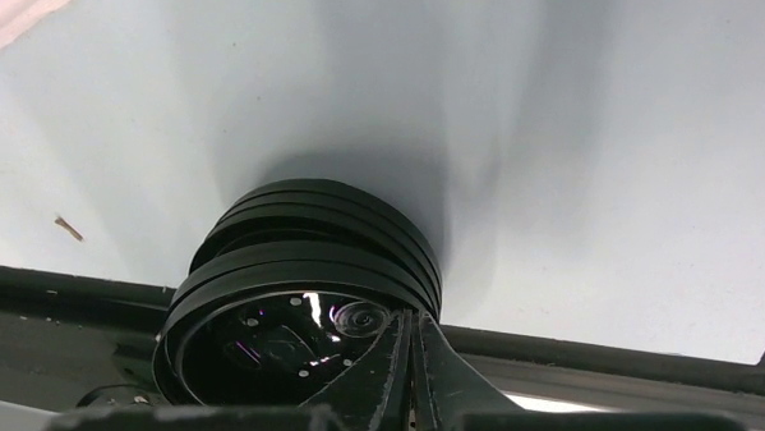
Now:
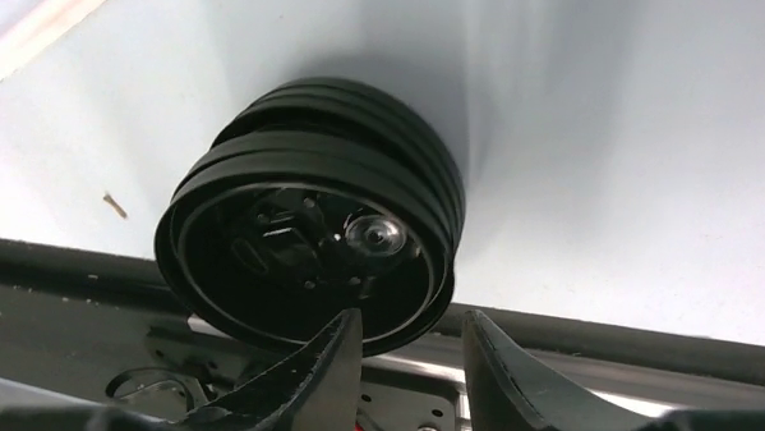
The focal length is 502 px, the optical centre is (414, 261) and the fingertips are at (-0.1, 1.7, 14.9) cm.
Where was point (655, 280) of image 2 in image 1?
[630, 304]
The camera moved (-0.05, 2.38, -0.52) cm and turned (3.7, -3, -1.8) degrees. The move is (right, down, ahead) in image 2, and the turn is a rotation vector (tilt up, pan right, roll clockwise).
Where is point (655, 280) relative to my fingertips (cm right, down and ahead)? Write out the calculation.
Match in image 1: (630, 304)
Lens distortion: small
Without the rotation = (630, 304) rotated by (-3.7, 3, 1.8) degrees = (662, 346)
Parallax in y = 346 - 280 = 66 px
Pixels from centre = 346 - 261 = 85 px
Depth = (focal length · move down - pixels from centre · move ahead) / parallax = (502 · 2.38 - 85 · (-0.52)) / 66 = (1194.76 - (-44.2)) / 66 = 1238.96 / 66 = 18.8 cm
Right of the camera = (x - centre x) · depth / focal length = (655 - 414) · 18.8 / 502 = 9.0 cm
Down from the camera = (y - centre y) · depth / focal length = (280 - 261) · 18.8 / 502 = 0.7 cm
From the fingertips = (right, down, depth) - fingertips = (9.0, 0.7, 18.8) - (-0.1, 1.7, 14.9) = (9.1, -1.0, 3.9) cm
Between the fingers? no
